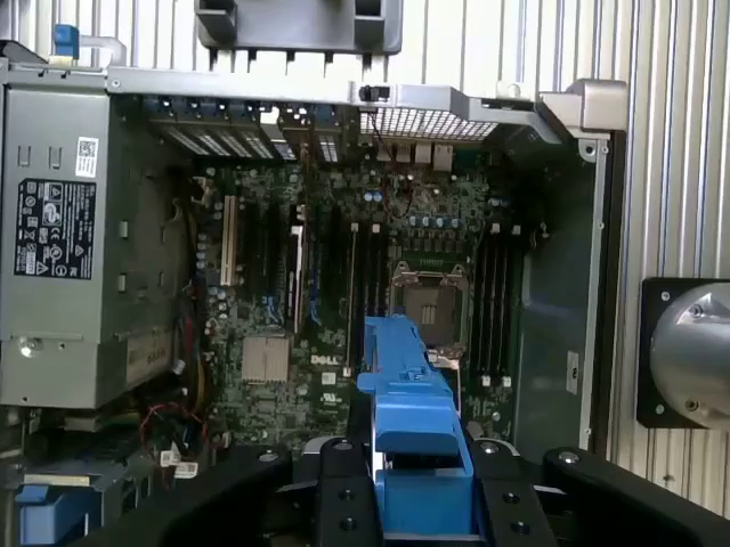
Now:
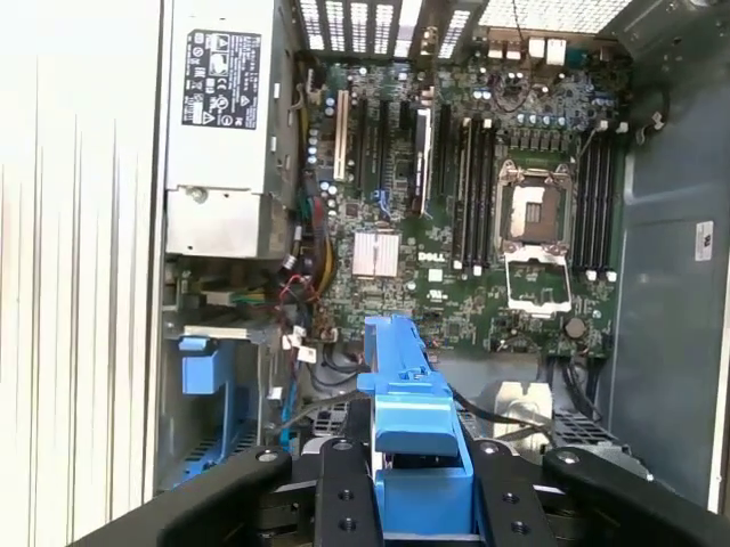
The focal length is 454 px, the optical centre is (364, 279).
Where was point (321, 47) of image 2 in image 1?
[205, 152]
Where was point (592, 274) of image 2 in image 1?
[486, 379]
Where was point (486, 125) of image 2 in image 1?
[375, 230]
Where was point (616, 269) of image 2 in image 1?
[513, 371]
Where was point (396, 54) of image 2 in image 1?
[284, 157]
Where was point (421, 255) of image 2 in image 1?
[314, 358]
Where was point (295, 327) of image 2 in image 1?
[172, 446]
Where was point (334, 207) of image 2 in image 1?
[225, 310]
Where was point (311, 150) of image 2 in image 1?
[200, 255]
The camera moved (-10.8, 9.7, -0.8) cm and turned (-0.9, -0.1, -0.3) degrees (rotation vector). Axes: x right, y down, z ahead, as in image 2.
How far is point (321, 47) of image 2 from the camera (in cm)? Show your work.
In image 1: (205, 152)
Lens distortion: small
Without the rotation = (205, 152) rotated by (0.9, 0.1, 0.3) degrees = (206, 144)
Disparity in x = 206 − 321 = -115 px
Pixels from centre = 206 − 364 = -158 px
Depth = (focal length × move right − pixels from centre × move ahead) / disparity = (454 × (-10.8) − (-158) × (-0.8)) / (-115) = (-4903.2 − 126.4) / (-115) = -5029.6 / (-115) = 43.7 cm
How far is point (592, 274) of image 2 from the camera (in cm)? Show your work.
In image 1: (486, 379)
Lens distortion: small
Without the rotation = (486, 379) rotated by (0.9, 0.1, 0.3) degrees = (486, 372)
Disparity in x = 486 − 592 = -106 px
Pixels from centre = 486 − 364 = 122 px
Depth = (focal length × move right − pixels from centre × move ahead) / disparity = (454 × (-10.8) − 122 × (-0.8)) / (-106) = (-4903.2 − (-97.6)) / (-106) = -4805.6 / (-106) = 45.3 cm
